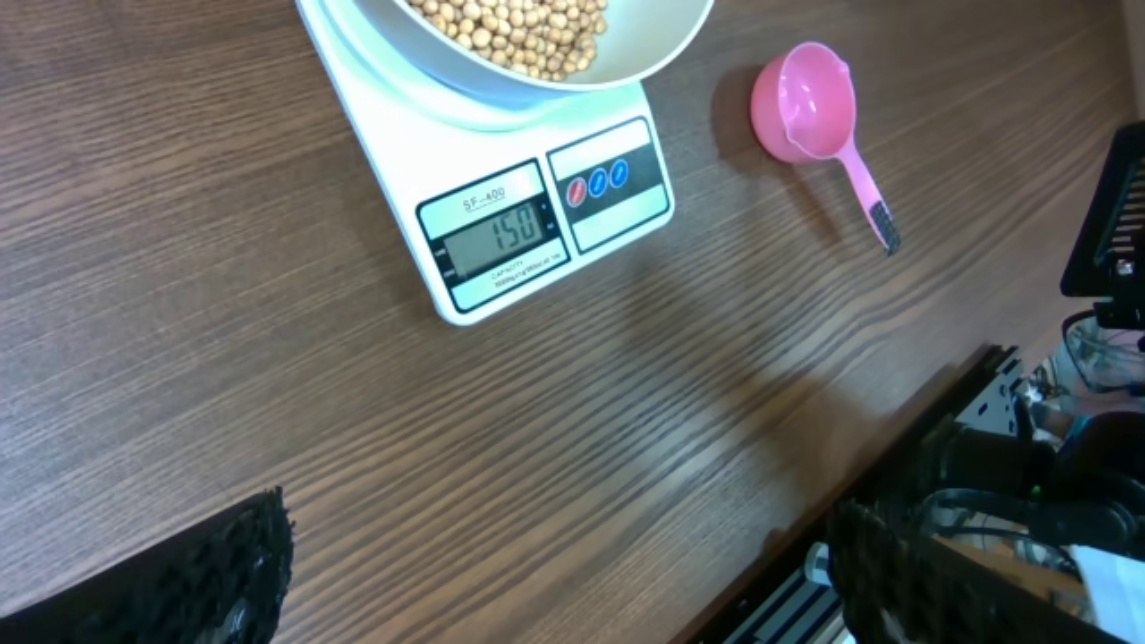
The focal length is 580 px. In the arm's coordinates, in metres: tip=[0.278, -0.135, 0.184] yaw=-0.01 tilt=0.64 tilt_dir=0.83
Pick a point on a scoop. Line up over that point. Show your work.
Scoop: pixel (805, 110)
Spot straight below the gripper: (381, 395)
Gap right in the picture ~ 0.272 m
Gap up in the picture ~ 0.183 m
Picture right, in the arm's axes = (cos(yaw), sin(yaw)) = (cos(-0.01), sin(-0.01)) = (1.000, -0.010)
Picture up, in the arm's axes = (-sin(yaw), cos(yaw)) = (0.010, 1.000)
Move = gap right * picture right + gap up * picture up = 0.272 * (1.000, -0.010) + 0.183 * (0.010, 1.000) = (0.274, 0.180) m
New position = tip + move = (0.278, -0.135) + (0.274, 0.180) = (0.552, 0.045) m
Distance to move = sqrt(0.274**2 + 0.180**2) = 0.328 m
Already lined up (within 0.02 m)? 0.328 >= 0.02, so no
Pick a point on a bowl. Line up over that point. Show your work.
Bowl: pixel (653, 25)
Spot straight below the gripper: (381, 395)
Gap right in the picture ~ 0.097 m
Gap up in the picture ~ 0.162 m
Picture right, in the arm's axes = (cos(yaw), sin(yaw)) = (cos(-0.01), sin(-0.01)) = (1.000, -0.010)
Picture up, in the arm's axes = (-sin(yaw), cos(yaw)) = (0.010, 1.000)
Move = gap right * picture right + gap up * picture up = 0.097 * (1.000, -0.010) + 0.162 * (0.010, 1.000) = (0.099, 0.161) m
New position = tip + move = (0.278, -0.135) + (0.099, 0.161) = (0.377, 0.026) m
Distance to move = sqrt(0.099**2 + 0.161**2) = 0.189 m
Already lined up (within 0.02 m)? 0.189 >= 0.02, so no
